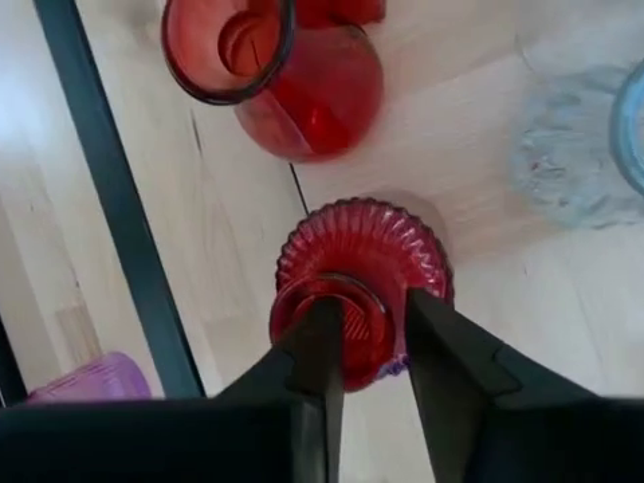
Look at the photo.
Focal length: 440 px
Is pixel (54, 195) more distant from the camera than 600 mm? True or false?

False

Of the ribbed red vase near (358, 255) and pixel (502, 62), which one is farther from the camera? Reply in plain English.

Between pixel (502, 62) and the ribbed red vase near (358, 255), the more distant from the lens is pixel (502, 62).

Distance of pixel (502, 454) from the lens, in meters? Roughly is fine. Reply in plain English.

Pixel (502, 454) lies at roughly 0.06 m from the camera.

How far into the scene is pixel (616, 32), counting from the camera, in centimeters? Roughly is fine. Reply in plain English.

From the viewpoint of this photo, pixel (616, 32) is 18 cm away.

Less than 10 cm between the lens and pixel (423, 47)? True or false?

False

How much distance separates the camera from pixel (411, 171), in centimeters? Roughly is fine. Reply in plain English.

From where the picture was taken, pixel (411, 171) is about 21 cm away.

